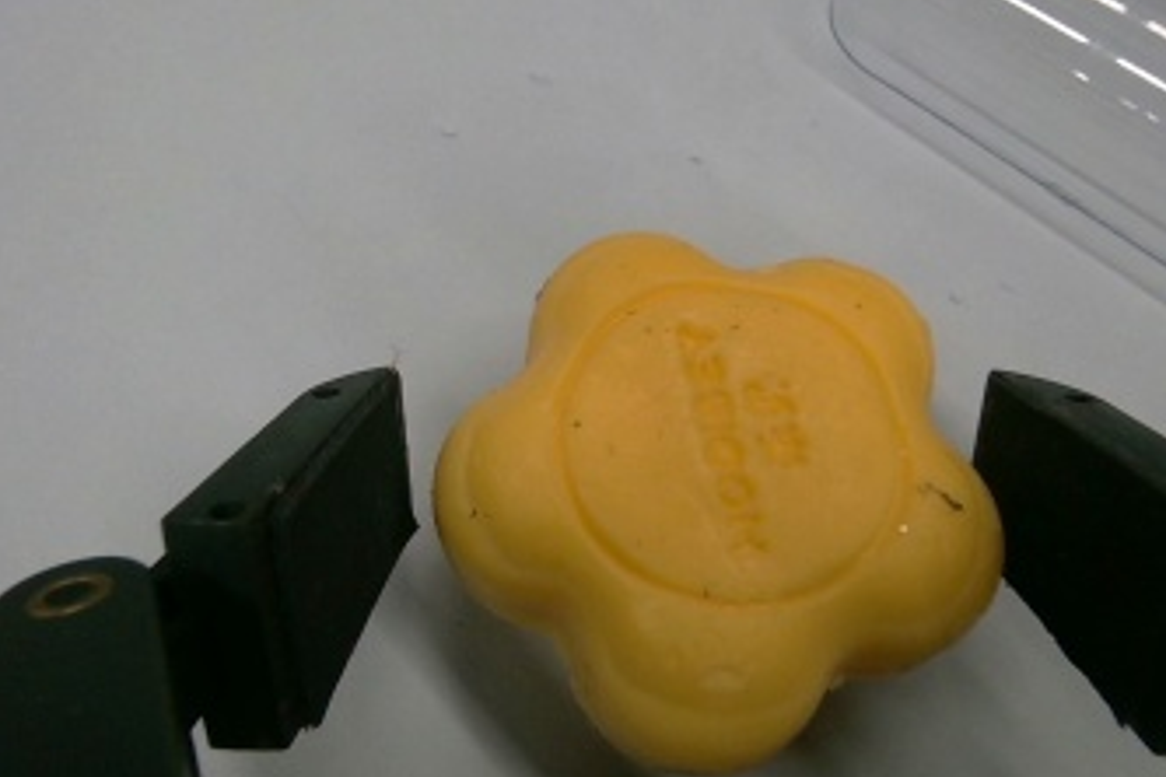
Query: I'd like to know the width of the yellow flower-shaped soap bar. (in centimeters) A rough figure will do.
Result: around 6 cm
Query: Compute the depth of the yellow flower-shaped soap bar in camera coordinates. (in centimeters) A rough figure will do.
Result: around 8 cm
